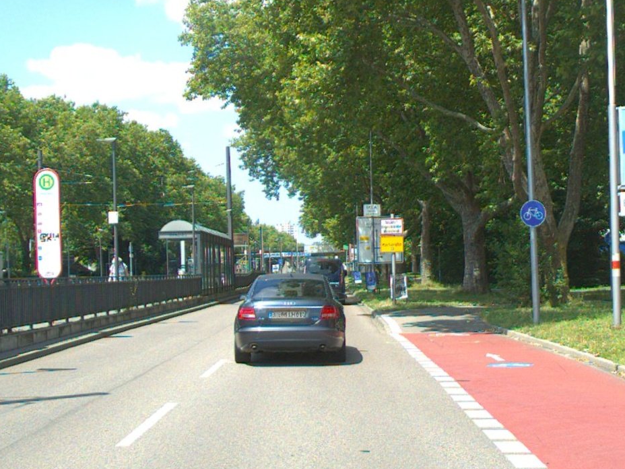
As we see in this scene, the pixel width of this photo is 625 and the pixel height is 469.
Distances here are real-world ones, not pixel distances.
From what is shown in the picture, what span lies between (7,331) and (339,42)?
15545mm

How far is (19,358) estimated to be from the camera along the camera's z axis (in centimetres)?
1804

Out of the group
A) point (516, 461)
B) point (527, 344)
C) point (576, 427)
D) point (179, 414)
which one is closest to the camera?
point (516, 461)

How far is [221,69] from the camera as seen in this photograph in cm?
4985

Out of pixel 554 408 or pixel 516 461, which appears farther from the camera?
pixel 554 408

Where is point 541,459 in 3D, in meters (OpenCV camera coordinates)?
(1.84, 1.73, 8.62)

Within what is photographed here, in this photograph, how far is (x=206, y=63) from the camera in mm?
50052

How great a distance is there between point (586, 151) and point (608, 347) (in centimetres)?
2483

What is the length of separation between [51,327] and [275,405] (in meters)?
11.2

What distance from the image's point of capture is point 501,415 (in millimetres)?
11193

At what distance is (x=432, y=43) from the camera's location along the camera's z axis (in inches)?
1551

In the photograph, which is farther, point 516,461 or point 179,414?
point 179,414

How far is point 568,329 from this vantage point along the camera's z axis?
861 inches

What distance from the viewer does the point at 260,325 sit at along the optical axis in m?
16.8

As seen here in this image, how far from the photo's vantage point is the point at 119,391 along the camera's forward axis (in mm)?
14147

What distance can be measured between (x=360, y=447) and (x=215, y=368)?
7.89 meters

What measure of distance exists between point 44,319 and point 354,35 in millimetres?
13045

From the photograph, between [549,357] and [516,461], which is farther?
[549,357]

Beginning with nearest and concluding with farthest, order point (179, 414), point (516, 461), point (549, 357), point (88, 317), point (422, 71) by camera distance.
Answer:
point (516, 461) < point (179, 414) < point (549, 357) < point (88, 317) < point (422, 71)

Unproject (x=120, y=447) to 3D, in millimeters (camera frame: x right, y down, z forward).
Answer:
(-1651, 1759, 9469)

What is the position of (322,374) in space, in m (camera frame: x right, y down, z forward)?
(0.15, 1.93, 15.66)

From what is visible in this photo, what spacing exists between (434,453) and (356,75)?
23296mm

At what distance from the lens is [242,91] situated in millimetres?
52592
